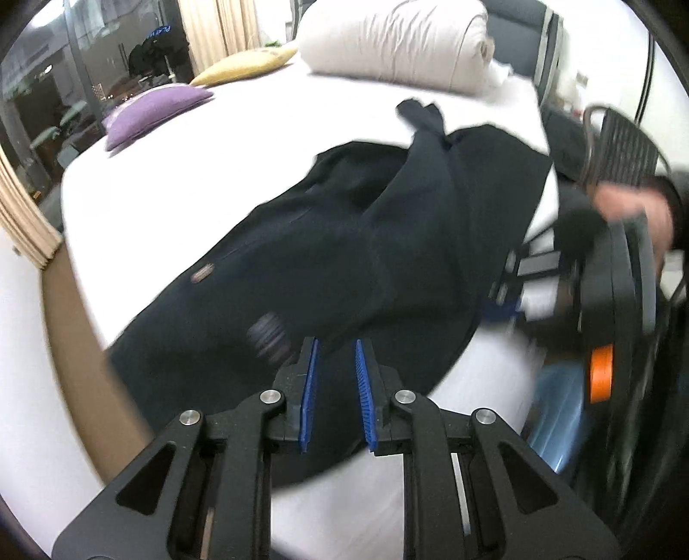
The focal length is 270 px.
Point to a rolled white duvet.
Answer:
(401,43)

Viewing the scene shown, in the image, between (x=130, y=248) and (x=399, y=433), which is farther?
(x=130, y=248)

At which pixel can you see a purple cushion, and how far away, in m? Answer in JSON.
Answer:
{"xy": [155, 112], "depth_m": 0.584}

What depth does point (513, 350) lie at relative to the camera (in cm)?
19.5

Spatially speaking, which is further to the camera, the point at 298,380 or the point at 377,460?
the point at 377,460

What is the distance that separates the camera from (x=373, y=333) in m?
0.192

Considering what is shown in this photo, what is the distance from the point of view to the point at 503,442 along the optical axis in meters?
0.052

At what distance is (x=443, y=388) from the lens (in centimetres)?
18.5

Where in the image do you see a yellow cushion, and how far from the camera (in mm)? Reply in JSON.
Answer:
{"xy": [246, 65], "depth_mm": 812}

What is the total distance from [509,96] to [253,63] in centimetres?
108.0

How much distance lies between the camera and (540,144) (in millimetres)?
434

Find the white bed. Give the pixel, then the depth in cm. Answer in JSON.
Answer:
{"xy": [207, 142], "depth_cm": 45.0}

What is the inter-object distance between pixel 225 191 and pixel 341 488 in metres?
0.377

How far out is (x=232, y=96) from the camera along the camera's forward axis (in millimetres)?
657

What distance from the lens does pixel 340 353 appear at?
0.187 m

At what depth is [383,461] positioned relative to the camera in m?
0.158

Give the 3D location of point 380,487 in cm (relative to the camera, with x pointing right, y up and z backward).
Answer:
(3.0, -15.0, -14.6)

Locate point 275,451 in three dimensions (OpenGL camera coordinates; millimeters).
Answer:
(-18, -49, -63)

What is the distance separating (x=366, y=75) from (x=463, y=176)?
27.21 inches

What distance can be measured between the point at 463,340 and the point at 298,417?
0.173 m

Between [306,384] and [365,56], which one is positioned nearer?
[306,384]
